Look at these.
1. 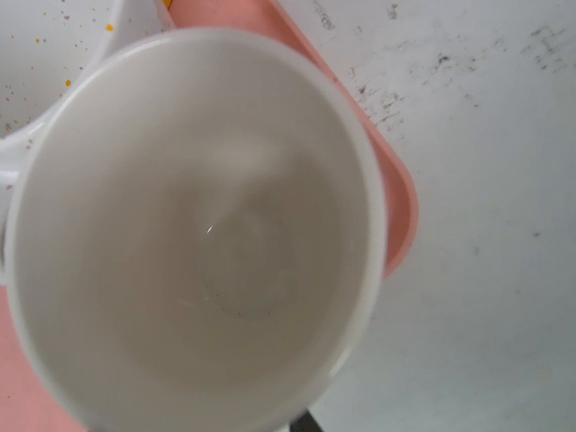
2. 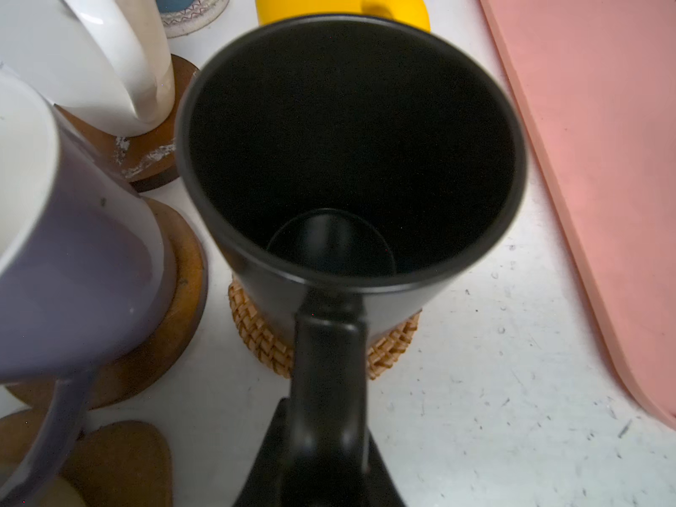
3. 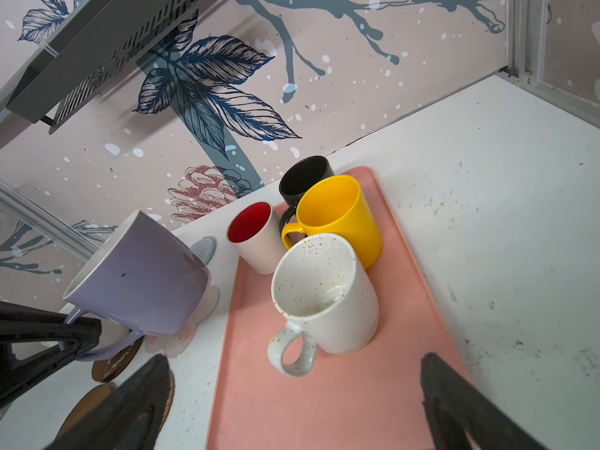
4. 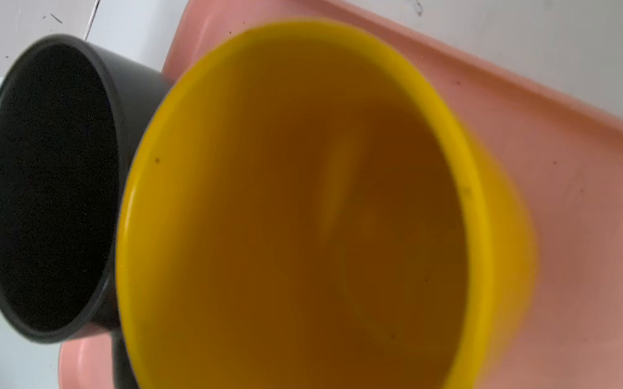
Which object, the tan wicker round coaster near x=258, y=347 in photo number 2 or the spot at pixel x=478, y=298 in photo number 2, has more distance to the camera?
The spot at pixel x=478, y=298 in photo number 2

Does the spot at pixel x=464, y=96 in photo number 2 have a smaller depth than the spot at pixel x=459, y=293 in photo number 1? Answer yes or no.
Yes

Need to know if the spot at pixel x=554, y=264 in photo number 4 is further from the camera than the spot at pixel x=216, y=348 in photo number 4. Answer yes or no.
Yes

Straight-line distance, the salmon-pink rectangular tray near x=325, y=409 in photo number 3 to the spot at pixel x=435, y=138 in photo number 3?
40.9 centimetres

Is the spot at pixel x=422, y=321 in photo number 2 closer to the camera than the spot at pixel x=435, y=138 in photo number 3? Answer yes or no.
Yes

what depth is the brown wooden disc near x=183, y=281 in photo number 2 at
14.8 centimetres

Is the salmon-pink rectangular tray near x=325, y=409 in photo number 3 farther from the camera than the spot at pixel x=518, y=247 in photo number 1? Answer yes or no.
Yes

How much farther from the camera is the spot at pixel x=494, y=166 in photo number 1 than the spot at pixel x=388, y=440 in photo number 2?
2.7 centimetres

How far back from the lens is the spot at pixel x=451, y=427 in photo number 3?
8.2 centimetres

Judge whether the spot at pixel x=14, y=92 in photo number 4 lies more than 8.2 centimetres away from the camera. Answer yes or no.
Yes

